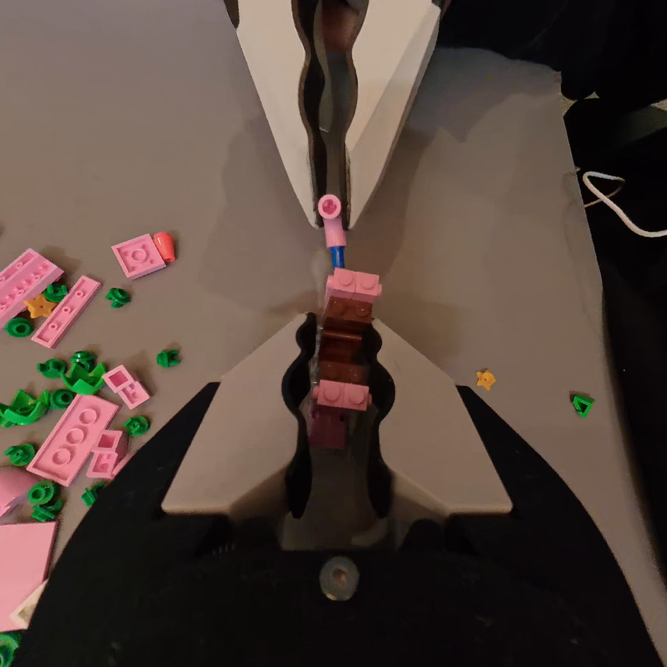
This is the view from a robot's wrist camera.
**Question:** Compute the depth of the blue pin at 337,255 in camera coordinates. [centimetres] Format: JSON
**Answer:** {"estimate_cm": 12.6}

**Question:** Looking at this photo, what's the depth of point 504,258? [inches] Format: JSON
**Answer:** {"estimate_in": 7.2}

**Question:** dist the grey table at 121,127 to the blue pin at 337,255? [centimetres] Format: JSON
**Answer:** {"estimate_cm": 13.4}

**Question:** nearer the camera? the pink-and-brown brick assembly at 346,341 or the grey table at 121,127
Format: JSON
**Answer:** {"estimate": "pink-and-brown brick assembly"}

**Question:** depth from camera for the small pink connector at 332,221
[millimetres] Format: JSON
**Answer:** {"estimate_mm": 121}

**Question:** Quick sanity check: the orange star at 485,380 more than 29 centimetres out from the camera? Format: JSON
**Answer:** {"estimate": false}

